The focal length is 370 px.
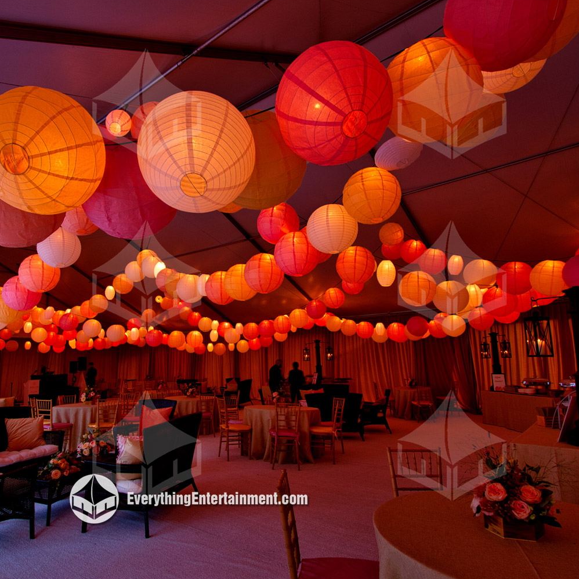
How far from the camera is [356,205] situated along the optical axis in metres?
2.92

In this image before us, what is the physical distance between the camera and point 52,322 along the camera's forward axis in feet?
26.7

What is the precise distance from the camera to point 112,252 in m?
9.33

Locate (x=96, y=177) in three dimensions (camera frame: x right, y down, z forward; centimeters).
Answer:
(-83, -48, 158)

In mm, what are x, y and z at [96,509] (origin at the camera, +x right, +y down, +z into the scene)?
(-2036, 2310, 3908)

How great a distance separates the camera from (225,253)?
9.18 m

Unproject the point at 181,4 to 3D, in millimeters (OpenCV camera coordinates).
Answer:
(-767, -2017, 2625)

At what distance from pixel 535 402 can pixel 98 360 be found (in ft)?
63.9

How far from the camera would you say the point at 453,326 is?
262 inches

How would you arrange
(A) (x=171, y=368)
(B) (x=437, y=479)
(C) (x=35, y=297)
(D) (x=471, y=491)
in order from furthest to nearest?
1. (A) (x=171, y=368)
2. (B) (x=437, y=479)
3. (C) (x=35, y=297)
4. (D) (x=471, y=491)

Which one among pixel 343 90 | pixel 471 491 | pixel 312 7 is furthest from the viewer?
pixel 312 7

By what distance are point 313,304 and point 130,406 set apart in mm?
5290

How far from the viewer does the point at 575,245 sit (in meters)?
6.91

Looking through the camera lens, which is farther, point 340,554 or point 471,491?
point 340,554

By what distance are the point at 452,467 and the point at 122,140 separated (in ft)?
19.2

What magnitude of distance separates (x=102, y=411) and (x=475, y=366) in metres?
10.8

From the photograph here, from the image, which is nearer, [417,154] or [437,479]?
[417,154]

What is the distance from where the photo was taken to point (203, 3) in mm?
2631

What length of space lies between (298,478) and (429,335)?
27.2 ft

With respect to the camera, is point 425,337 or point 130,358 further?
point 130,358

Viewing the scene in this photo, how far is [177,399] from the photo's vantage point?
29.9ft

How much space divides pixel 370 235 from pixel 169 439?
5.49 m

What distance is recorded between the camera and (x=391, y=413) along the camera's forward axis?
1237 cm
